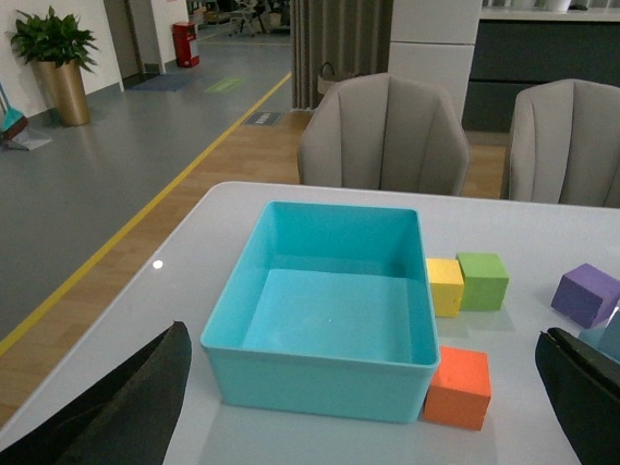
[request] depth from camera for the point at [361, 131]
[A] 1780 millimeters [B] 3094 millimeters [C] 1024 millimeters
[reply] [C]
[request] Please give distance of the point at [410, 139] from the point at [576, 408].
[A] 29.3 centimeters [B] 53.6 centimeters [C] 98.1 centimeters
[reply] [C]
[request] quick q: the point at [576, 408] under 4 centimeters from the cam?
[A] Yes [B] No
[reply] [B]
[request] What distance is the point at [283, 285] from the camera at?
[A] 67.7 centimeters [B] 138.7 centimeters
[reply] [A]
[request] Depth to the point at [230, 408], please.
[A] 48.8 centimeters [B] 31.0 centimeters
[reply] [A]
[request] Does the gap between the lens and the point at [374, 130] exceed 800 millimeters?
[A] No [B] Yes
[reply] [B]
